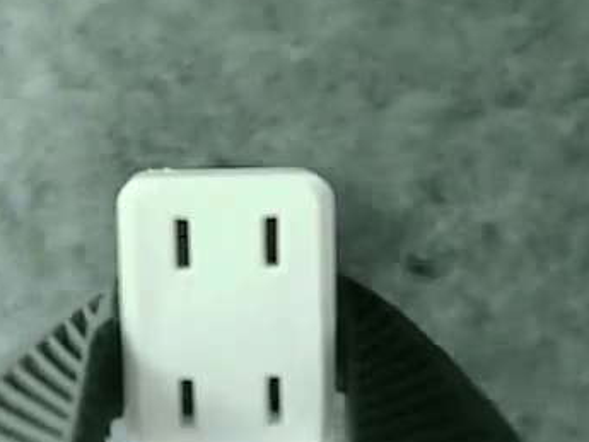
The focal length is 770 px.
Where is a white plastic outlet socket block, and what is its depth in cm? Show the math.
Position in the image: (226, 250)
Edge pixels: (125, 361), (333, 361)
Size in pixels = 333 - 125 = 208 px
Actual size ≈ 2.7 cm
Distance from the camera = focal length · actual size / size in pixels = 770 · 2.7 / 208 = 10.0 cm
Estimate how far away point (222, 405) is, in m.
0.103
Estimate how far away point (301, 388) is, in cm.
10.2
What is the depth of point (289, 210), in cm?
9.9
